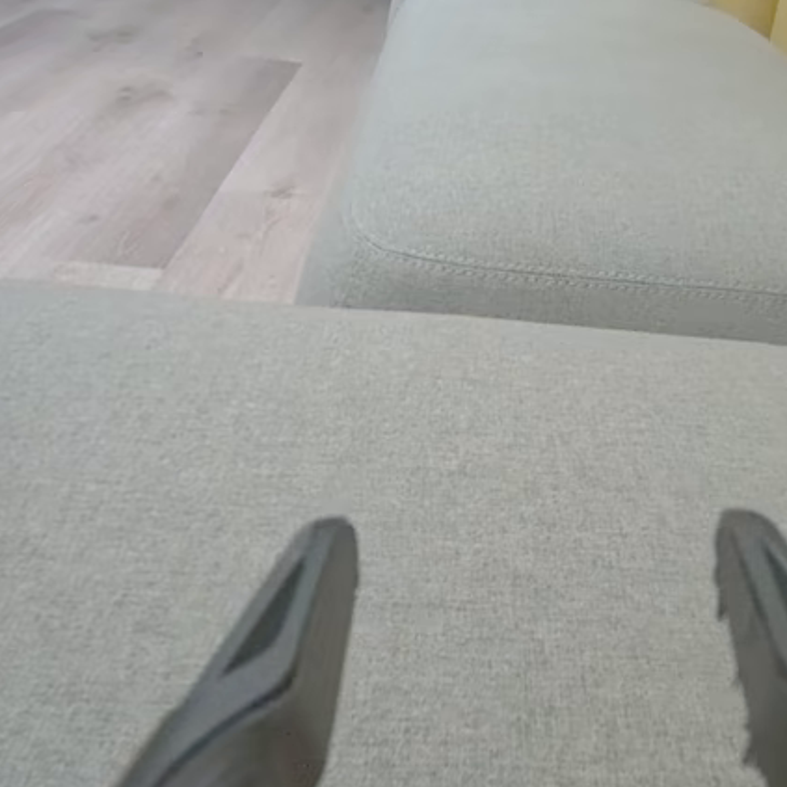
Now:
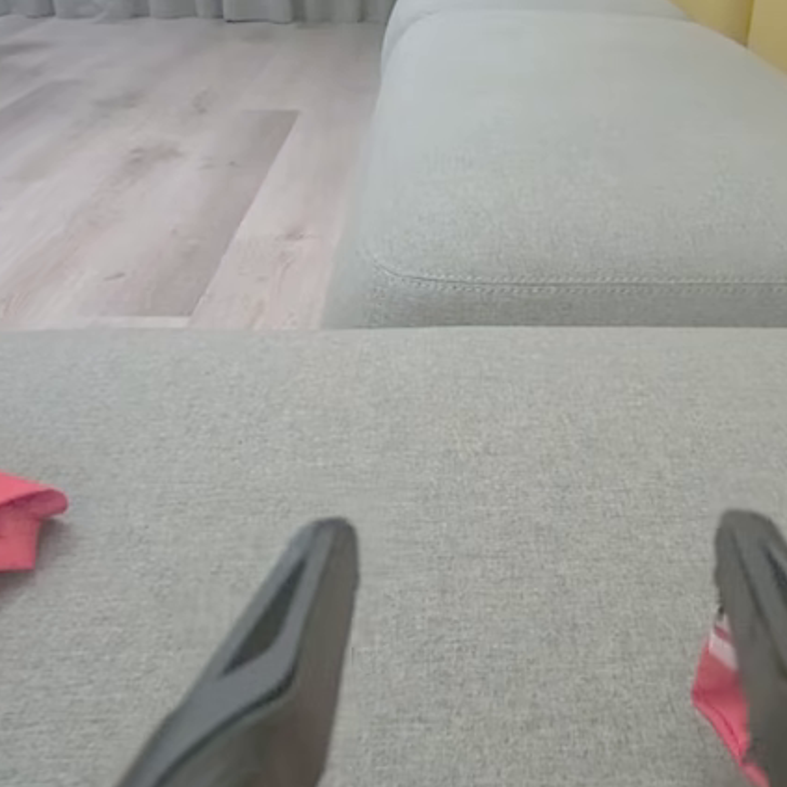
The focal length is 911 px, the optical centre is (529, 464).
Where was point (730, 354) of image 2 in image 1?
[745, 375]
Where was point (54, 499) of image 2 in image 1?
out of view
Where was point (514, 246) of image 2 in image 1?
[512, 228]
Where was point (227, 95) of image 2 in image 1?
[227, 41]
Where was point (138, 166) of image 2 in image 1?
[126, 105]
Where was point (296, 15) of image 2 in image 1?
out of view
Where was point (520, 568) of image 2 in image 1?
[490, 626]
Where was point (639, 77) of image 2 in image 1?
[658, 59]
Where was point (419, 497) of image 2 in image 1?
[378, 524]
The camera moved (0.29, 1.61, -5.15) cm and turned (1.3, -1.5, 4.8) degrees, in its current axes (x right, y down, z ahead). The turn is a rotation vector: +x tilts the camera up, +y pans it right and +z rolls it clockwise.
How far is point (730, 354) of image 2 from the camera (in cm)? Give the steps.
In image 1: (745, 375)
Lens distortion: small
Corrected for the turn = (745, 375) rotated by (-1.3, 1.5, -4.8) degrees = (762, 376)
Parallax in x = 762 - 730 = 32 px
Pixels from centre = 762 - 529 = 233 px
Depth = (focal length * move right - pixels from centre * move ahead) / parallax = (911 * 0.29 - 233 * (-5.15)) / 32 = (264.19 - (-1199.95)) / 32 = 1464.14 / 32 = 45.8 cm
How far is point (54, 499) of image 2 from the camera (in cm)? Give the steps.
In image 1: out of view, so can't triangulate
Depth by eye ≈ 30.3 cm
